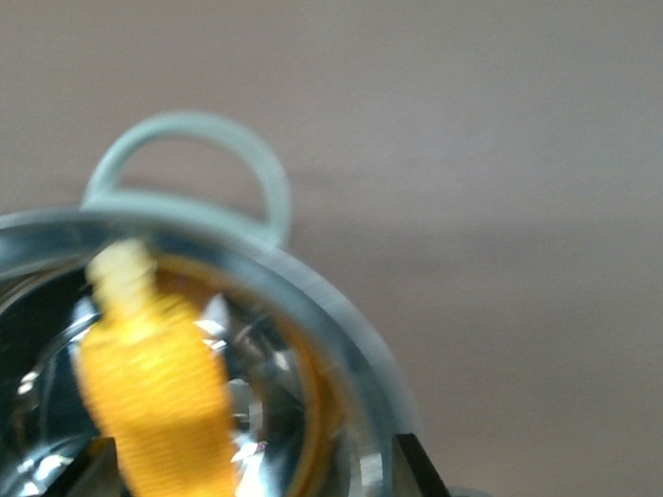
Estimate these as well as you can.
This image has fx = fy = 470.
how far till the fingertips are even with the loop handle at pixel column 201, row 149
Give it in inches. -> 5.2 inches
how much further forward from the jaw tips to the corn at pixel column 159, row 414
Give it in inches. -> 0.8 inches
Please give the horizontal and the vertical move that line up the jaws with the corn at pixel column 159, row 414. Give it in inches. -> left: 1.6 inches / up: 0.0 inches
